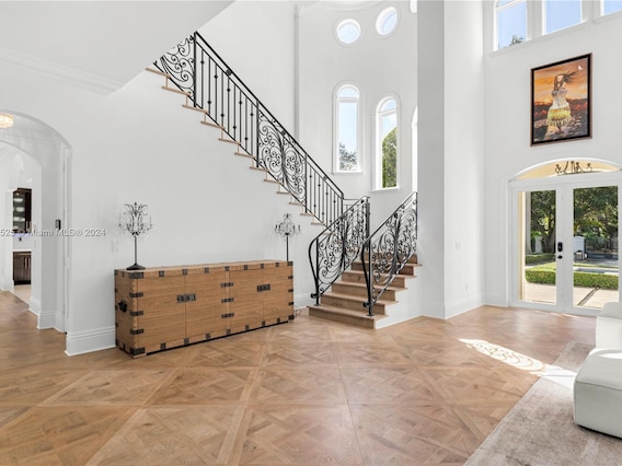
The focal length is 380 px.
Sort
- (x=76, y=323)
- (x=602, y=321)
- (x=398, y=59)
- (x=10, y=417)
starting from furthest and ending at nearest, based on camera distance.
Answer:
1. (x=398, y=59)
2. (x=76, y=323)
3. (x=602, y=321)
4. (x=10, y=417)

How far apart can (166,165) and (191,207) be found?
634 millimetres

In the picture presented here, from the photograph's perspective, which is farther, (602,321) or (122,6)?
(602,321)

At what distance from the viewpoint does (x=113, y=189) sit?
4.59 metres

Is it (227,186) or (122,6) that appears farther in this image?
(227,186)

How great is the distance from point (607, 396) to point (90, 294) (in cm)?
492

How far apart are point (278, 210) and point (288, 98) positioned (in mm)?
3325

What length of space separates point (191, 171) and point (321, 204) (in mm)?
3510

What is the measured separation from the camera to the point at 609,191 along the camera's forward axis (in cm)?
596

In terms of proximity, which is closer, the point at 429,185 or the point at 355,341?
the point at 355,341

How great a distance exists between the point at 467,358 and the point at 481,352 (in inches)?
11.9

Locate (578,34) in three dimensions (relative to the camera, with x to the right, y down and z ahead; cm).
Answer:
(440, -326, 618)

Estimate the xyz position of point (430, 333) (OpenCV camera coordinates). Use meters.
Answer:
(1.61, 1.34, 5.08)

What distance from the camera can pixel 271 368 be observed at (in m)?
3.77

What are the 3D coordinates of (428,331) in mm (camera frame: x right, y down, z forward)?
(1598, 1344, 5134)

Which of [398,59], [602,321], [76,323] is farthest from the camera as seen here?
[398,59]

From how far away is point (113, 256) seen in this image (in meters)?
4.61

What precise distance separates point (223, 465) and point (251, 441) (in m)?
0.28

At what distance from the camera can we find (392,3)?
27.7 ft

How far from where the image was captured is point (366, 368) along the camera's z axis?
148 inches

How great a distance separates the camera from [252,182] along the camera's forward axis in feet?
19.7

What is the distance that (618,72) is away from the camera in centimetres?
580

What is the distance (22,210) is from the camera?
11.3m
